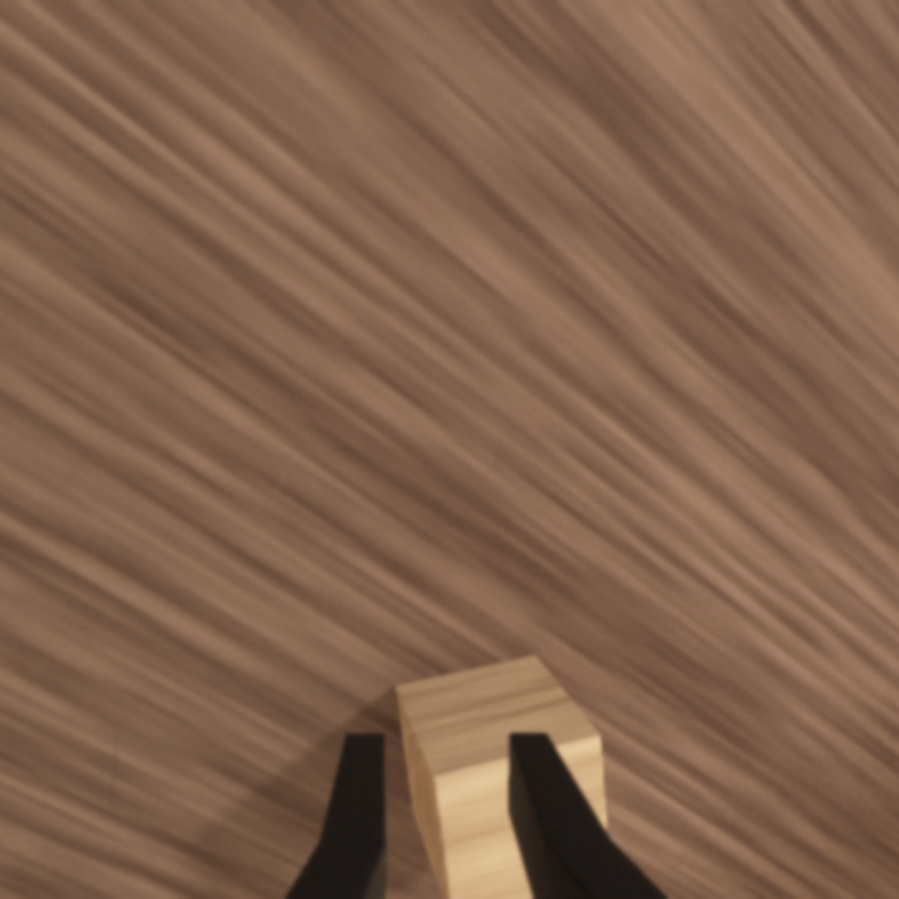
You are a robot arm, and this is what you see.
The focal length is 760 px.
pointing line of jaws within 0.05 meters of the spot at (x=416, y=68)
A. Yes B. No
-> B
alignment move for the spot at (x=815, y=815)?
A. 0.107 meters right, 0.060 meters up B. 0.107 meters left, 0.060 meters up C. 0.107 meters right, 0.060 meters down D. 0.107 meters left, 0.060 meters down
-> C
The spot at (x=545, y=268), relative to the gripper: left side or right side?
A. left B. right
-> B
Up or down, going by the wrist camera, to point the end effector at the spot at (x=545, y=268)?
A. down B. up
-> B
